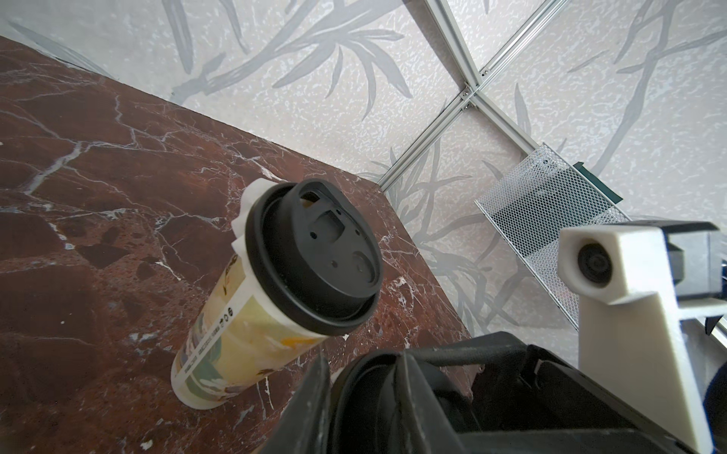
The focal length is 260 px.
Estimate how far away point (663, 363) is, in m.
0.09
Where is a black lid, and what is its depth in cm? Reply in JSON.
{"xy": [314, 252], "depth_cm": 12.0}
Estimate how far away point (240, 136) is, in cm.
47.1
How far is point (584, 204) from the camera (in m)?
0.52
